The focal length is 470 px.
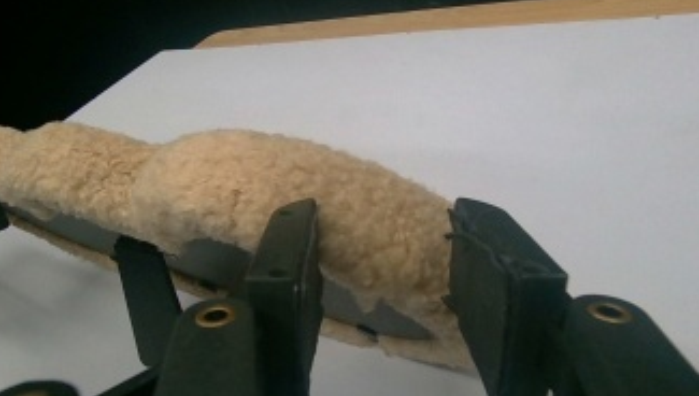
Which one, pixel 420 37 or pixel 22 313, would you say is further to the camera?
pixel 420 37

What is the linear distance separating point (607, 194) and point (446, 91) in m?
0.16

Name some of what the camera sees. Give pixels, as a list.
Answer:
- strap (216, 261)

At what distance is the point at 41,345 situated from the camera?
10.68 inches

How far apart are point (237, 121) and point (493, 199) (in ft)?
0.83

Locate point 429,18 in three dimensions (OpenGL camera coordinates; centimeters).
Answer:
(8.7, 19.6, -51.5)

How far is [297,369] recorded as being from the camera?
73 mm

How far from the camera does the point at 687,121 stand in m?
0.26

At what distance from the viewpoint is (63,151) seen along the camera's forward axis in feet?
0.55

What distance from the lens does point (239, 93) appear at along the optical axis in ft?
1.55

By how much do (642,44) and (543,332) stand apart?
33.7 cm

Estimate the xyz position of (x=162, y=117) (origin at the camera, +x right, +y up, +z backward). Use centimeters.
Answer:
(-19.4, 8.3, -48.4)

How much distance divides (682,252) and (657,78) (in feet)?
0.48

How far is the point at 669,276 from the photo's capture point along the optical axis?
0.636ft

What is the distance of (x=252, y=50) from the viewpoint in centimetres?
55.9

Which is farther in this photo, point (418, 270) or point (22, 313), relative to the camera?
point (22, 313)

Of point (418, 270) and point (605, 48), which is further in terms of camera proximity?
point (605, 48)

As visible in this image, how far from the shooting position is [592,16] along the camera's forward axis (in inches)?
16.29
